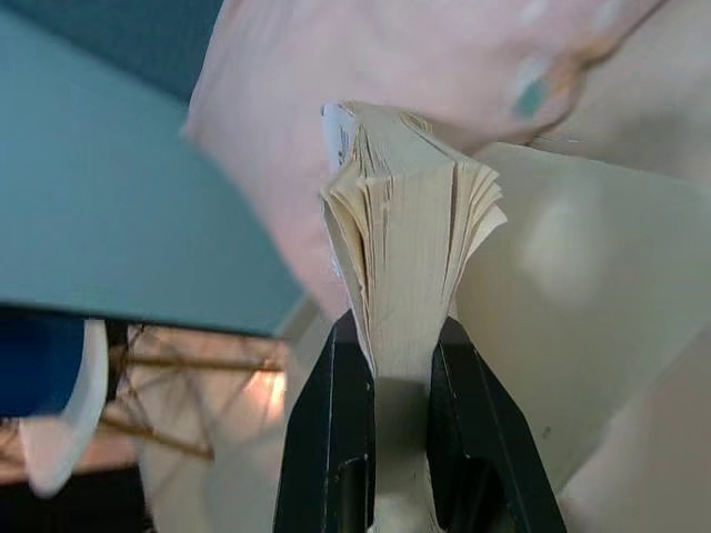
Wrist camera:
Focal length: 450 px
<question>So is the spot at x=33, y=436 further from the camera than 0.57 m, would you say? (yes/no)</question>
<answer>yes</answer>
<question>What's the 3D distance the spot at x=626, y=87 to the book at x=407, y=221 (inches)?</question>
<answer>They're about 11.8 in apart.</answer>
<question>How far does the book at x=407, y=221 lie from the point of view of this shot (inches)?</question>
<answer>The camera is 3.1 in from the book at x=407, y=221.</answer>
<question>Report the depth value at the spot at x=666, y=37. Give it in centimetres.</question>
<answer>Around 28.8 cm.</answer>
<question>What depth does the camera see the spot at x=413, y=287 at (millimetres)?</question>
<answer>Around 80 mm.</answer>
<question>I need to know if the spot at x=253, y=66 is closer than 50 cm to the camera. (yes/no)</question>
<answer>yes</answer>
